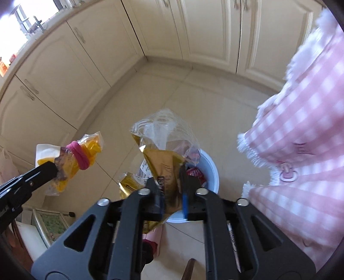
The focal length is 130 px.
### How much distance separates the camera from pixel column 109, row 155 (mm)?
767 mm

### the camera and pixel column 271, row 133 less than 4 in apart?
No

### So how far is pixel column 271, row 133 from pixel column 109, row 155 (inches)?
32.8 in

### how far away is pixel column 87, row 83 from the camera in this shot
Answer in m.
0.755 m

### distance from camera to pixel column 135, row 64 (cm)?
104.7 cm

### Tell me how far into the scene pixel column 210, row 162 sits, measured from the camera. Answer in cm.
36.8 cm

